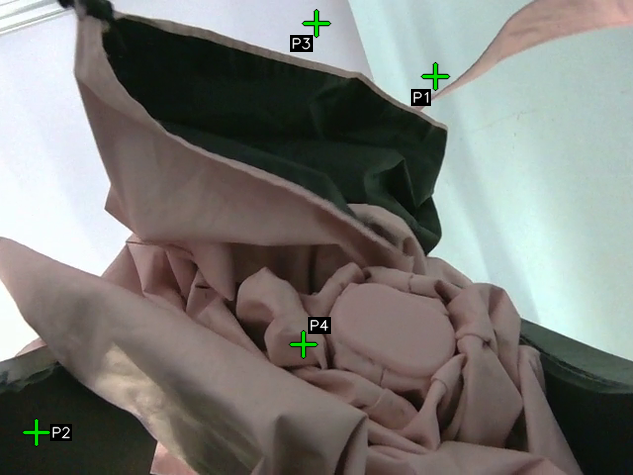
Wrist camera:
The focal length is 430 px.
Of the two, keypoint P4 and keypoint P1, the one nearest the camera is keypoint P4.
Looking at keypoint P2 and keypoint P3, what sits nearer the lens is keypoint P2.
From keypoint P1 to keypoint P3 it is 33.4 cm.
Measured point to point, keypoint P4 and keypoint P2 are 4.6 cm apart.
